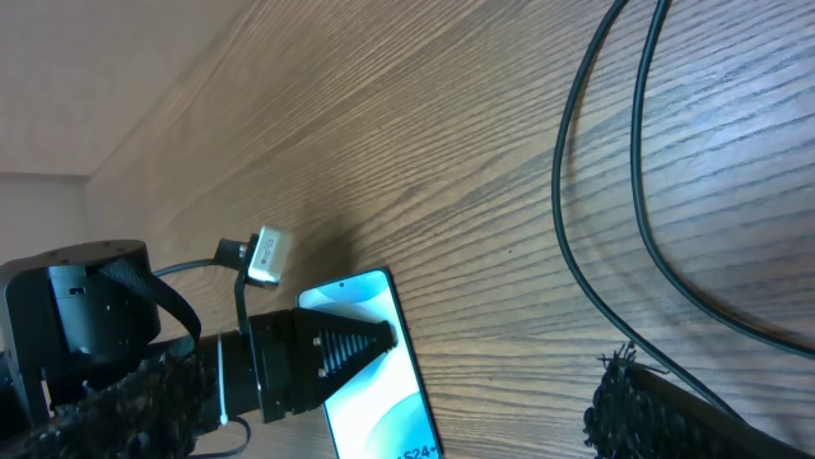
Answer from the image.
Is the small white tag at pixel column 265, row 256 on the gripper's line, within 50mm? -> no
Question for the scene: gripper goes 300mm ahead in its facing direction — is the small white tag at pixel column 265, row 256 still beyond it? -> no
